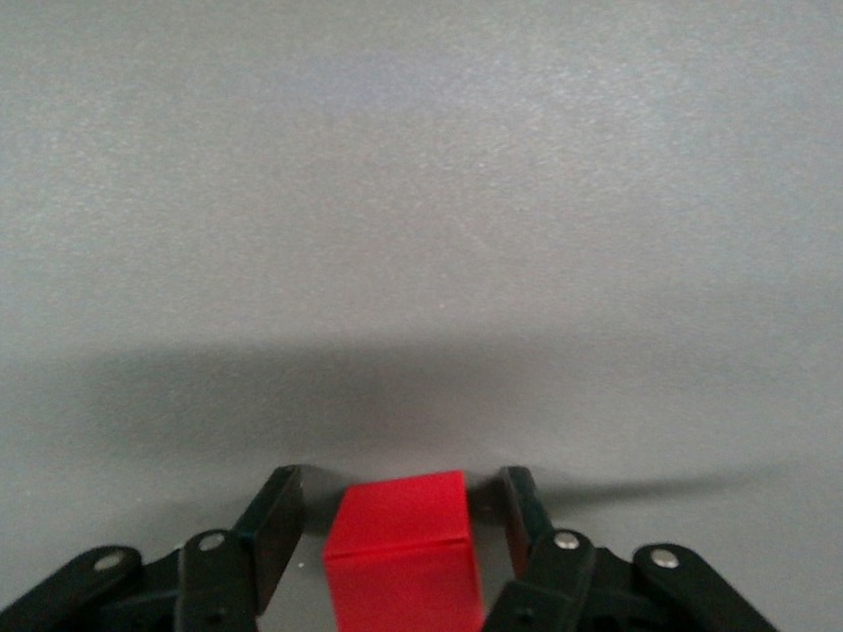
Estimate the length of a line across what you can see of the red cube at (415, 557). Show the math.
Real size: about 3.4 cm
Endpoints: (325, 571), (475, 549)
Size in pixels = sqrt((475 - 325)^2 + (571 - 549)^2) = 152 px
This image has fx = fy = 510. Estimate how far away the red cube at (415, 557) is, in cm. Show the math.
Depth = focal length * real size / size in pixels = 510 * 3.4 / 152 = 11.4 cm
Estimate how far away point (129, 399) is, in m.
0.145
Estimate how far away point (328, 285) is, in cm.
14.2
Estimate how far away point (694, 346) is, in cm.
14.3
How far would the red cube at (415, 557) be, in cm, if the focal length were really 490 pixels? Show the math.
Depth = focal length * real size / size in pixels = 490 * 3.4 / 152 = 11.0 cm
